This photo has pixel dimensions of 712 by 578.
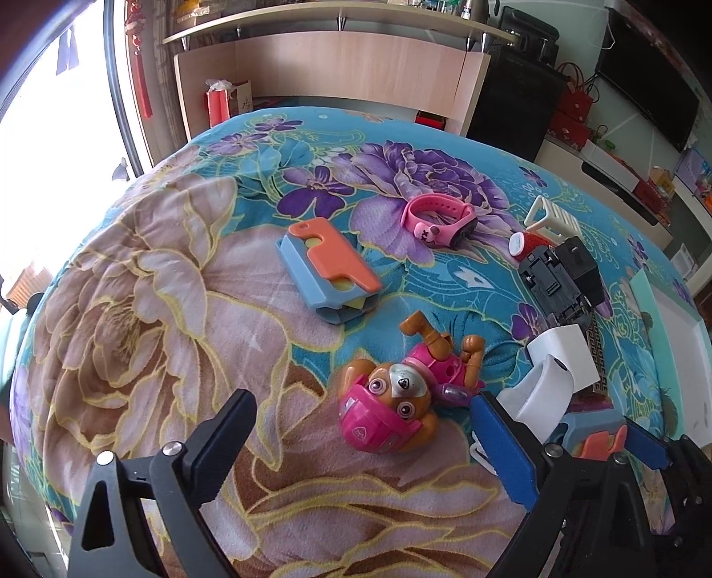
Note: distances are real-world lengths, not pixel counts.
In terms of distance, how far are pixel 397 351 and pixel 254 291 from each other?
0.294 ft

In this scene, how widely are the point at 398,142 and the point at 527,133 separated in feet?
3.576

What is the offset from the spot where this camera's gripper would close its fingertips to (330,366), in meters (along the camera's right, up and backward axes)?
(-0.015, 0.008, -0.005)

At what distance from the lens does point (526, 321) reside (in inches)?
6.50

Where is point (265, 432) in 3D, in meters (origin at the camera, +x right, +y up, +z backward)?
(-0.045, -0.056, -0.115)

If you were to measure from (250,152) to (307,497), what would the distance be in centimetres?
31.5

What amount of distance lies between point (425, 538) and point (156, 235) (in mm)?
261

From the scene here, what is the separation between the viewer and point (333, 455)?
0.368 feet

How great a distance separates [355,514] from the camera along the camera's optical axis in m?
0.098

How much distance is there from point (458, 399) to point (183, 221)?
0.726 feet

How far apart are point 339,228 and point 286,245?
50mm

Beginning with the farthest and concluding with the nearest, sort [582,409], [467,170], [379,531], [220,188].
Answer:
1. [467,170]
2. [220,188]
3. [582,409]
4. [379,531]

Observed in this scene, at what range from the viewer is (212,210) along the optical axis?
18.1 cm

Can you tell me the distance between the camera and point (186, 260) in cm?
15.7

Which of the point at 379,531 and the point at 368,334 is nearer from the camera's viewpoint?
the point at 379,531

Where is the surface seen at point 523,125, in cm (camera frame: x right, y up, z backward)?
(72.7, 84.2, -84.4)

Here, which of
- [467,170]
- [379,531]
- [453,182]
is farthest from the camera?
[467,170]

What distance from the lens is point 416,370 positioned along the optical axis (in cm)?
11.7

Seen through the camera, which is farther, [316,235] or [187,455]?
[316,235]

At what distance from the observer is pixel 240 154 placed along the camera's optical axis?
24.2cm

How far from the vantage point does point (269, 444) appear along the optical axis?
0.112 m

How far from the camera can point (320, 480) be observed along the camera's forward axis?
0.105 metres

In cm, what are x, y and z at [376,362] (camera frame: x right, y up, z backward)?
(0.8, -2.5, -13.9)

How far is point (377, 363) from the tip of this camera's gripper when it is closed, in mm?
15

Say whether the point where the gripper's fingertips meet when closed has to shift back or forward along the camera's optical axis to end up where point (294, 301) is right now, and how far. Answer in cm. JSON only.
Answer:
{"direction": "forward", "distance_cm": 2.3}

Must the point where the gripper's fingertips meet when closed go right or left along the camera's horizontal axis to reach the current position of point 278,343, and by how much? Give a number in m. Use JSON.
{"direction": "left", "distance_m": 0.043}
